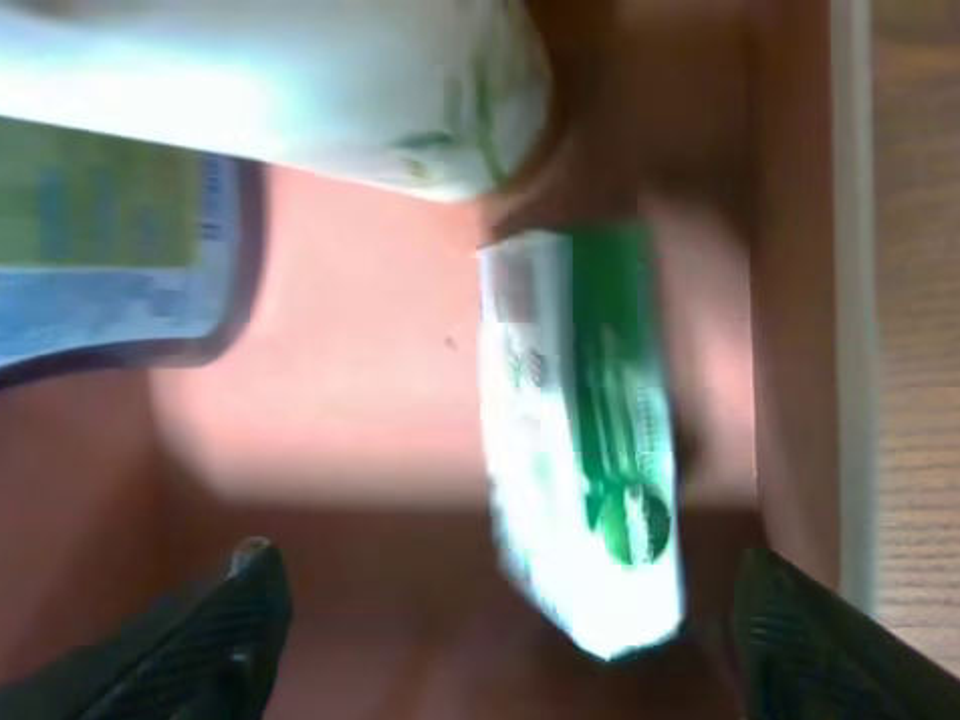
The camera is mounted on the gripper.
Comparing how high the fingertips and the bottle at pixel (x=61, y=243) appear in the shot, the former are lower.
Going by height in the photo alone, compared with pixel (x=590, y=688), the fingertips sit higher.
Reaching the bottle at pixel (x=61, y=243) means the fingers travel 3.5 in to the left, 1.5 in up and 2.2 in forward.
